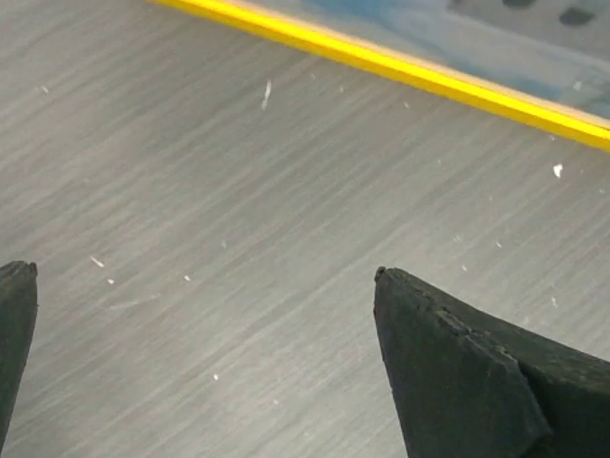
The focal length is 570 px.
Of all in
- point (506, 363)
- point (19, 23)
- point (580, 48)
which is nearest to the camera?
point (506, 363)

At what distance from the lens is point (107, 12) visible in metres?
0.45

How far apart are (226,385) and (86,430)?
10.2 cm

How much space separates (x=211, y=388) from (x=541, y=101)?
33.3 cm

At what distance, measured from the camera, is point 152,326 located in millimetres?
405

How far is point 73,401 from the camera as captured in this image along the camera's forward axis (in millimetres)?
383

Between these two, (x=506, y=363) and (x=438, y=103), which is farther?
(x=438, y=103)

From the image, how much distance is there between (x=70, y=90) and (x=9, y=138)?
6.1 cm

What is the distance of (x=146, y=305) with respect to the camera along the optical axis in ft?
1.33

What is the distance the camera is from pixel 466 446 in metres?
0.10

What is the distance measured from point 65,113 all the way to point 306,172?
195mm

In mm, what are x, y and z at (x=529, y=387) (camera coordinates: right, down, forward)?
(30, 21, 83)

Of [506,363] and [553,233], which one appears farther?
[553,233]

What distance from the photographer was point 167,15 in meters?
0.46

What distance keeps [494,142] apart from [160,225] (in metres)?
0.28

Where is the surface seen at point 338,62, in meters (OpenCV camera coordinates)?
(0.026, -0.137, 0.475)

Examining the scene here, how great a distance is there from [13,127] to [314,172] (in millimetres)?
237

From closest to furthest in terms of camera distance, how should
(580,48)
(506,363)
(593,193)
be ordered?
(506,363) → (580,48) → (593,193)

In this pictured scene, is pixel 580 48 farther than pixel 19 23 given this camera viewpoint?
No

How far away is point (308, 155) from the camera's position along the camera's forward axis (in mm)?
454

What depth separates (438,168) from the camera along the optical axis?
0.47m

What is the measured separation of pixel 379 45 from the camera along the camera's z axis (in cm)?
45.5

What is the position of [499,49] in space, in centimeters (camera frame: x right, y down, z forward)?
(13.5, -12.7, 42.3)
